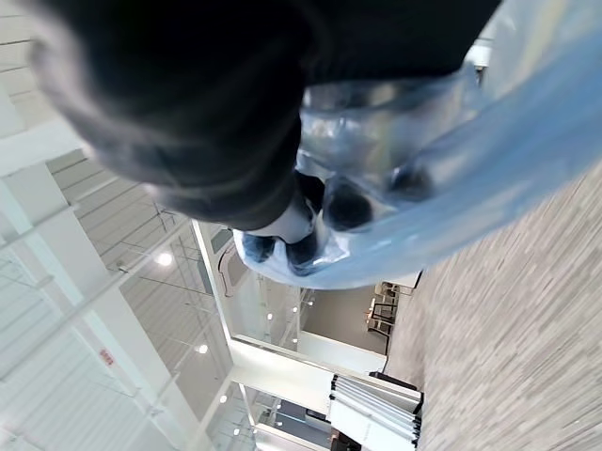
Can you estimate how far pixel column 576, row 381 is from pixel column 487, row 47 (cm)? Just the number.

139.9

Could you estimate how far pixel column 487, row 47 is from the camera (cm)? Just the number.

12.1

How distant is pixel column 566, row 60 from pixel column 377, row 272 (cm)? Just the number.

9.6

